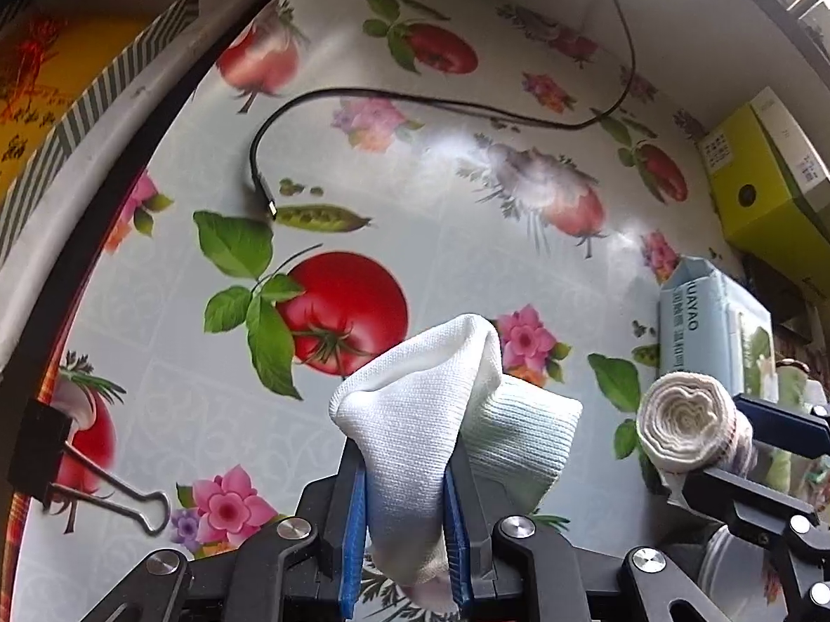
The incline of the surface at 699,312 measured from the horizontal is 75°.
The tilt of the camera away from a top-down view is 26°.
